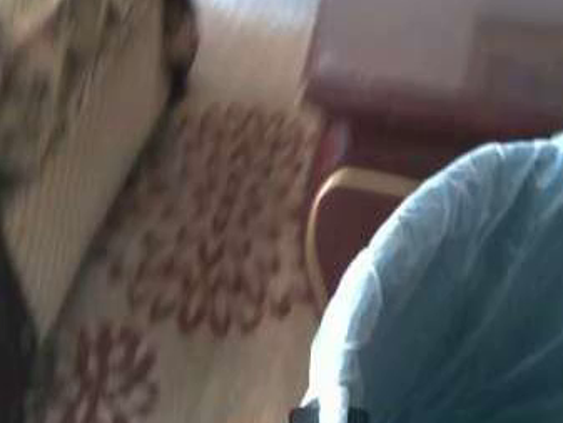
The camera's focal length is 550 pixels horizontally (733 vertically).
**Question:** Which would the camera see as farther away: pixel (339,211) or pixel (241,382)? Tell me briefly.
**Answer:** Pixel (241,382) is deeper.

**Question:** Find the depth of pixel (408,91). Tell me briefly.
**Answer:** It's roughly 20.5 in from the lens.

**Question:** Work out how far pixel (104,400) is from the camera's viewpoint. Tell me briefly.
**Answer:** 33.9 in, roughly.

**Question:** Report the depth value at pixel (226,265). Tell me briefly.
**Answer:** It's roughly 41.0 in from the lens.

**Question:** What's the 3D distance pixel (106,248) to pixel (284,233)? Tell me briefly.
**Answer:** 13.6 in

